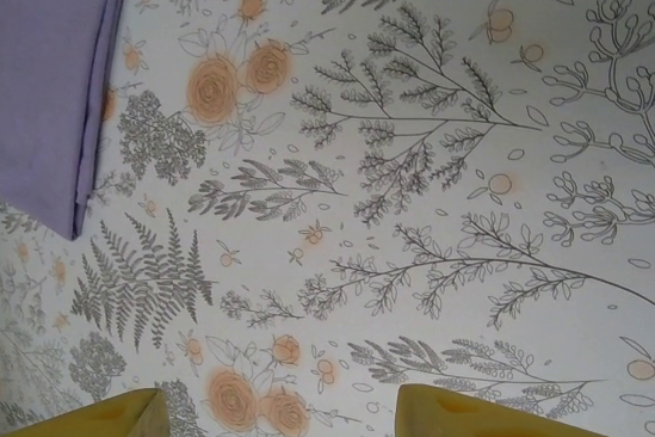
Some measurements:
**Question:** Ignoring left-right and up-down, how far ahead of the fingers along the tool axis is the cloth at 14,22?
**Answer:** The cloth at 14,22: 14.3 inches.

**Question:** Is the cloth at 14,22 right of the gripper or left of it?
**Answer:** Left.

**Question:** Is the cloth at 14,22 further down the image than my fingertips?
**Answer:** No.

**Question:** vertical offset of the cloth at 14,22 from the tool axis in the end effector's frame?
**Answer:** Move 2.6 inches up.

